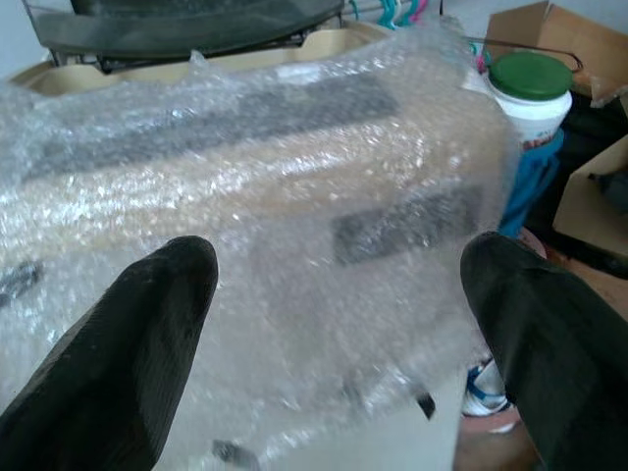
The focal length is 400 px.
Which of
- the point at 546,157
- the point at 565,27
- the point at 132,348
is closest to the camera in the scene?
the point at 132,348

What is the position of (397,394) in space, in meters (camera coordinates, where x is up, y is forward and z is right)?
(-0.157, 0.387, 0.078)

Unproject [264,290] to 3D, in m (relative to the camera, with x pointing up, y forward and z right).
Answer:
(-0.044, 0.310, -0.041)

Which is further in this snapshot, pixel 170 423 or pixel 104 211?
pixel 104 211

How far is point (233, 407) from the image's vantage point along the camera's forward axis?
1.120ft

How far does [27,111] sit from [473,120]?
318 mm

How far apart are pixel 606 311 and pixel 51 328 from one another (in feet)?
1.096

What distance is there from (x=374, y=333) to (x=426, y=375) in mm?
82

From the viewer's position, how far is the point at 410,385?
0.388 metres

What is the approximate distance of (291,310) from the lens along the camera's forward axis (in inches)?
12.69

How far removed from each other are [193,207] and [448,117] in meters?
0.196

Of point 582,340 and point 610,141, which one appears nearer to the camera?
point 582,340

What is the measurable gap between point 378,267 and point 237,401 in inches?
6.53

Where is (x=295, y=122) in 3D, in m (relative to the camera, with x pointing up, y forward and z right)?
(0.079, 0.283, -0.015)

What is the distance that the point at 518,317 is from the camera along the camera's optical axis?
0.076m

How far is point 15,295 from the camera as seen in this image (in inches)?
10.91

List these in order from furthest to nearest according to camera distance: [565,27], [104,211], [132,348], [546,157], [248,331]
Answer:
[565,27]
[546,157]
[248,331]
[104,211]
[132,348]

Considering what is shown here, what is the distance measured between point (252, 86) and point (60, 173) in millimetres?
144

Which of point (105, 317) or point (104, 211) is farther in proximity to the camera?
point (104, 211)

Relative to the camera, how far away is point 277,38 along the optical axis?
0.600 meters

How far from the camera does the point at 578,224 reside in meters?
0.873

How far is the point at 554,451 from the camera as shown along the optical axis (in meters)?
0.069

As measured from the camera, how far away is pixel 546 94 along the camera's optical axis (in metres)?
0.604
